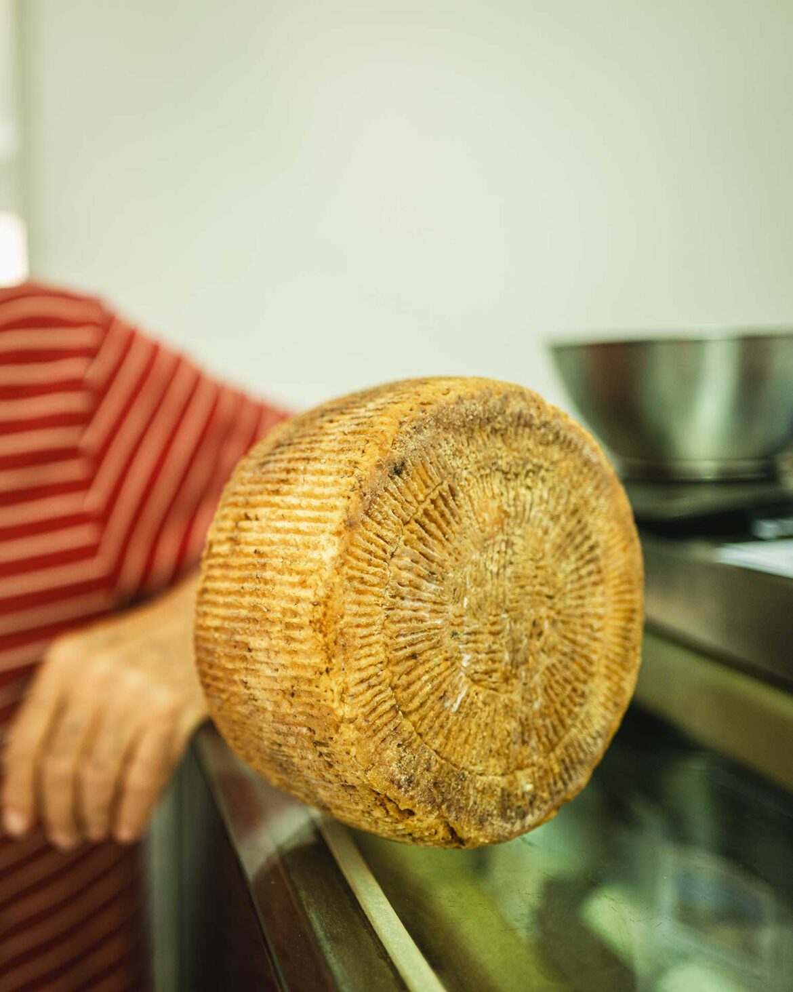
the cheese wheel at (421, 608) depth (from camera) - 53.6 centimetres
pixel (720, 742) depth (from camera) - 71.3 centimetres
pixel (423, 519) distance from viewpoint - 53.9 centimetres
